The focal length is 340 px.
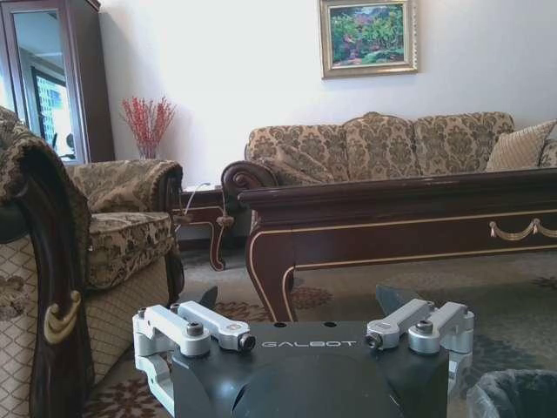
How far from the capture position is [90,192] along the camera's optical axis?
1.394 meters

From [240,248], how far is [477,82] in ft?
7.820

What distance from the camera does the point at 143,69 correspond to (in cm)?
280.2

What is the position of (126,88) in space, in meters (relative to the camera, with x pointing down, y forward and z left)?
(-1.040, 2.815, 1.270)

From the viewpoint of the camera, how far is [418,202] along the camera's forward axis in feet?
2.751

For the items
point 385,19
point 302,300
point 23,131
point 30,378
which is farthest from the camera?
point 385,19

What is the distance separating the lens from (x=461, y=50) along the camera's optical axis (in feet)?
9.198

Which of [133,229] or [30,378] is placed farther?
[133,229]

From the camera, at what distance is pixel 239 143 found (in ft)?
9.382

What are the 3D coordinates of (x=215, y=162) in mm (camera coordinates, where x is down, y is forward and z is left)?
(-433, 2871, 542)

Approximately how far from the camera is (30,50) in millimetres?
2436

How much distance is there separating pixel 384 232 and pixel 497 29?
2.922 meters

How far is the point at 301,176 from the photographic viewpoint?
2084mm

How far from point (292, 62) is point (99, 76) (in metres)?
1.547

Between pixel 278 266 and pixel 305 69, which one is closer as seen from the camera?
pixel 278 266

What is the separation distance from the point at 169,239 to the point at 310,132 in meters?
1.613

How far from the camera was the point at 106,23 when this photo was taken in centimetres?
277.1

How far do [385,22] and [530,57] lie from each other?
48.42 inches

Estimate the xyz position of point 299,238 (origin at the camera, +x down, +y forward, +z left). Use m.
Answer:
(0.059, 0.848, -0.049)

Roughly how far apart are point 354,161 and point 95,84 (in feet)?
6.781

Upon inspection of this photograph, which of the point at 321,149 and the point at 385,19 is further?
the point at 385,19

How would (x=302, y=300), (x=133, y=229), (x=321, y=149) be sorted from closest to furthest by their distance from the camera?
(x=133, y=229) < (x=302, y=300) < (x=321, y=149)

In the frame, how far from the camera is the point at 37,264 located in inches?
27.06
